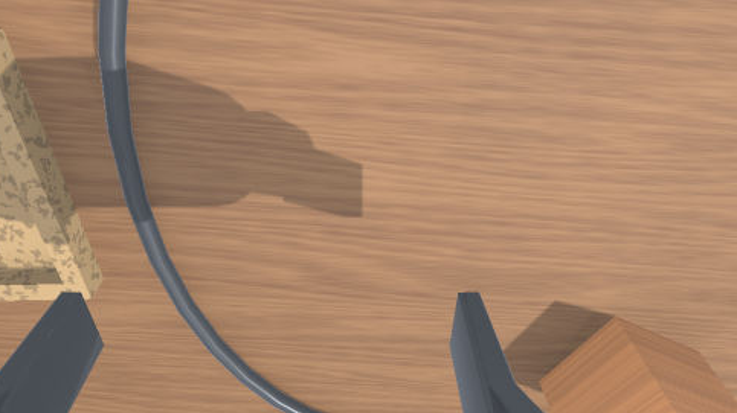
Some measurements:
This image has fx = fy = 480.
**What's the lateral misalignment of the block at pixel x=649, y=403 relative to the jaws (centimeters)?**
12.5 centimeters right

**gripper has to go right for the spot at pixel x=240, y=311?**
no

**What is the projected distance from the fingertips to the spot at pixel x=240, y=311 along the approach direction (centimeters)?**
~4.5 centimeters

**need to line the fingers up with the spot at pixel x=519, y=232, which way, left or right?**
right

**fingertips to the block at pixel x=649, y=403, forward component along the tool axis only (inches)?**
~0.5 inches

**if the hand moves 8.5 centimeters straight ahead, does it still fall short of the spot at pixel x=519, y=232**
no

